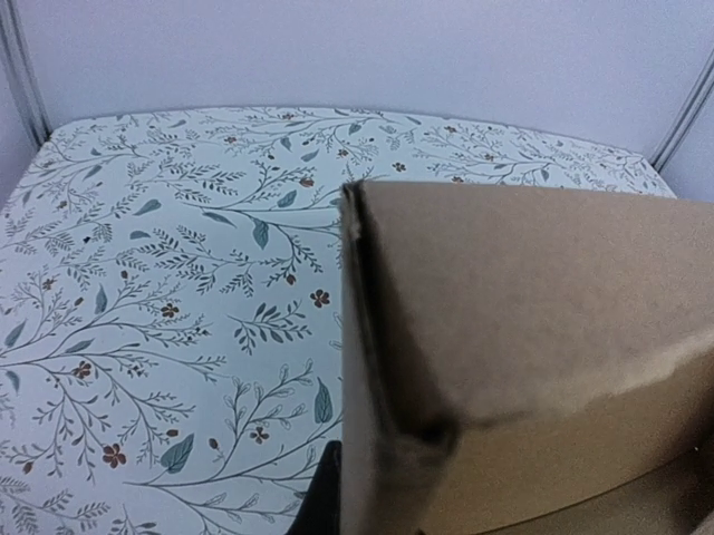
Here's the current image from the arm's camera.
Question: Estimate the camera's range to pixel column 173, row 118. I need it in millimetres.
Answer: 469 mm

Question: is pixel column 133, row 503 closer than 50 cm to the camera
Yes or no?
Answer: yes

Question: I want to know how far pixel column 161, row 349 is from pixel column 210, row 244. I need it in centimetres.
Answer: 11.2 cm

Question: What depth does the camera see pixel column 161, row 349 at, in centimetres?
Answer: 26.7 cm

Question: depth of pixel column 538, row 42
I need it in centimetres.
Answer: 46.1 cm

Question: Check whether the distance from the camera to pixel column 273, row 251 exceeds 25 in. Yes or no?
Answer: no

